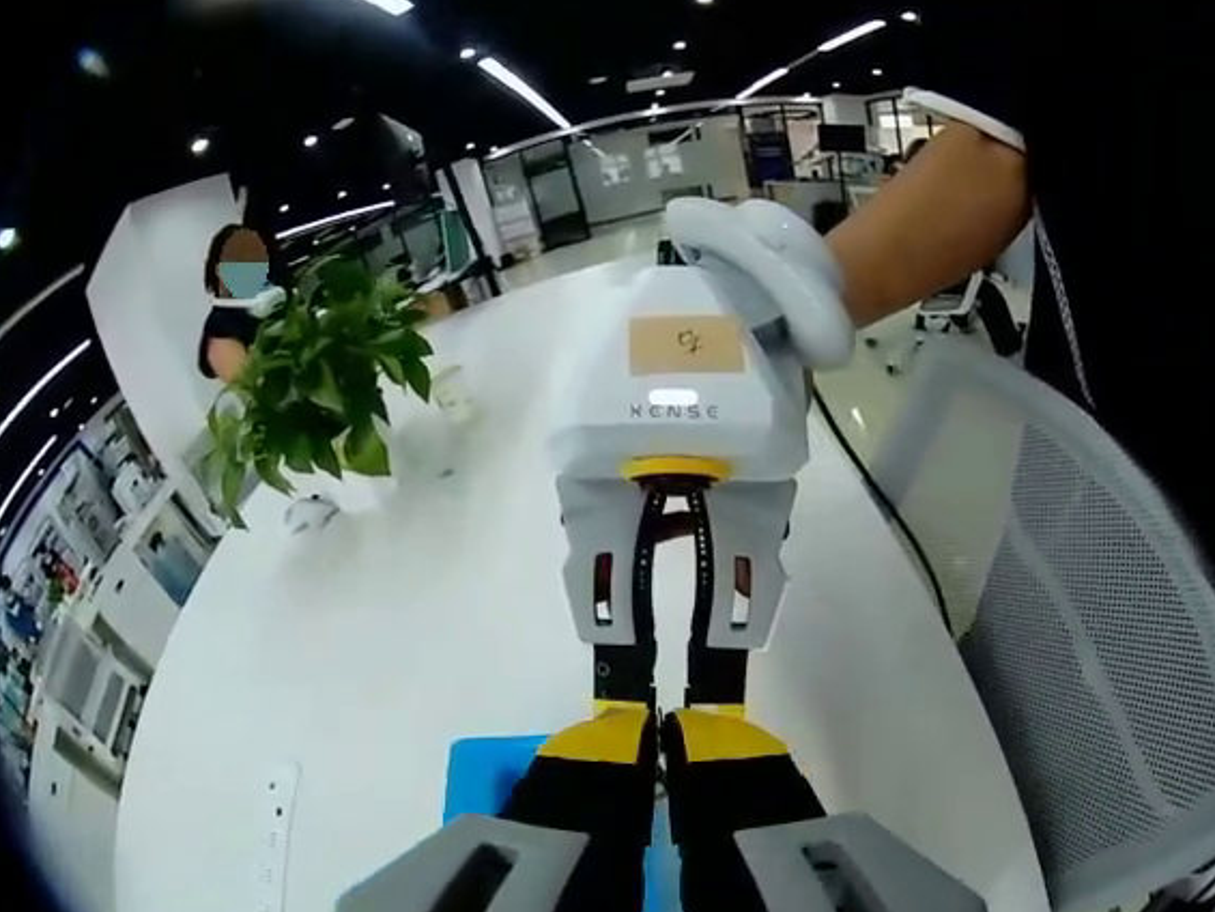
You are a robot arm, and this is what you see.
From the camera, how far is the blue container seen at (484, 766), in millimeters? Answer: 245 mm
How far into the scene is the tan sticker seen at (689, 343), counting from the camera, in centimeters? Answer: 9.6 cm
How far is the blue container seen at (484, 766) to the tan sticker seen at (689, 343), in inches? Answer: 11.1 in
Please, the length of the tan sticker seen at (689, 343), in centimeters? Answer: 2.5 cm
